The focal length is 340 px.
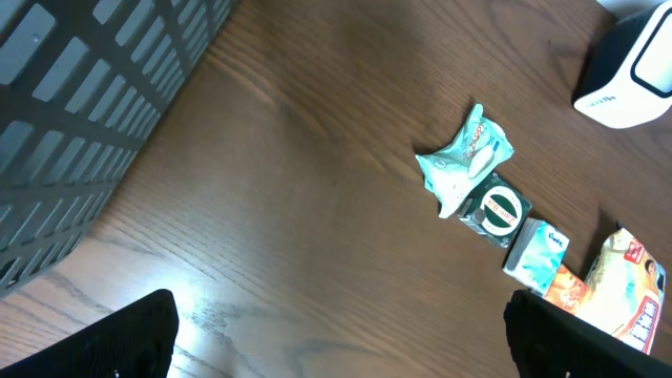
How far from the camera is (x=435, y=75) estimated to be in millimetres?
393

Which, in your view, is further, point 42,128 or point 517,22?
point 517,22

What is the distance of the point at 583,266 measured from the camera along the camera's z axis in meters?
0.443

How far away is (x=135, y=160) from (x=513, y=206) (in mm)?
398

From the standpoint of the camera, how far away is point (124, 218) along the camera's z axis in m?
0.316

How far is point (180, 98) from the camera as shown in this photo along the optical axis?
328mm

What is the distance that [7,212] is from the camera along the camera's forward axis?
0.163m

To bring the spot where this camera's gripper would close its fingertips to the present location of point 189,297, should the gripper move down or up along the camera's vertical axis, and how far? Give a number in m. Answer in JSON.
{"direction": "down", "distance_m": 0.071}

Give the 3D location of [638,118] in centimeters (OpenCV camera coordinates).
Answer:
(36.8, -8.8, 41.3)

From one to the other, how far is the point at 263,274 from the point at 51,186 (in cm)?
19.9

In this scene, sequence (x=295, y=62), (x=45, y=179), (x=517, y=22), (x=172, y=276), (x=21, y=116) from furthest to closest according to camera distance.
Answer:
(x=517, y=22) → (x=295, y=62) → (x=172, y=276) → (x=45, y=179) → (x=21, y=116)

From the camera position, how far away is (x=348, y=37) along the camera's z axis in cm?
36.8

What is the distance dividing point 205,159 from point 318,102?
5.07 inches

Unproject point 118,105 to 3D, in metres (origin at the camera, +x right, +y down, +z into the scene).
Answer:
(-0.138, -0.053, 0.211)

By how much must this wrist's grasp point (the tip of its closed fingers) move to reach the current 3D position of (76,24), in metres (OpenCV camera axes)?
(-0.104, -0.100, 0.039)

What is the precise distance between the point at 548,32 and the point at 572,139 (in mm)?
141

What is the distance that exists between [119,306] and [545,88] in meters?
0.537

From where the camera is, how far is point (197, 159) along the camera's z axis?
0.332m

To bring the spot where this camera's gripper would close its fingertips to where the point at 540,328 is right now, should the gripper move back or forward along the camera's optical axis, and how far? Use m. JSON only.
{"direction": "back", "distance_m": 0.020}

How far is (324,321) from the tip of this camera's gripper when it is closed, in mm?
288

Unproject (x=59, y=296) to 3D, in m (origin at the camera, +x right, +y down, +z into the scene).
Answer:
(-0.252, 0.096, 0.304)

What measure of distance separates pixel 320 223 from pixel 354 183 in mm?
56

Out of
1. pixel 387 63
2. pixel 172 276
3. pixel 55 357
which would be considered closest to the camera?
pixel 55 357

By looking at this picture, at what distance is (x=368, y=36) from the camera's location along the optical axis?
37.4 cm

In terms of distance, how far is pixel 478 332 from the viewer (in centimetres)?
40.6

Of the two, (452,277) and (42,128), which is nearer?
(42,128)

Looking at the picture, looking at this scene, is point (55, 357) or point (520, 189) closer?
point (55, 357)
